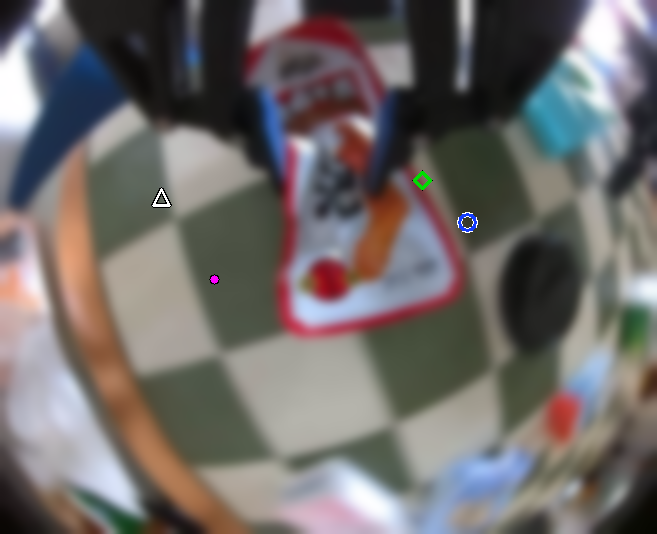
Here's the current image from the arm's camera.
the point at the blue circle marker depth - 12.2 centimetres.
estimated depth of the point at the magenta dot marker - 11.9 centimetres.
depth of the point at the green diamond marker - 12.3 centimetres.
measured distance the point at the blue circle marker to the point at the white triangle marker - 17.0 centimetres.
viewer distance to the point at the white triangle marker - 12.1 centimetres.
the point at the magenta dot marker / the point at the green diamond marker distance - 11.8 centimetres.
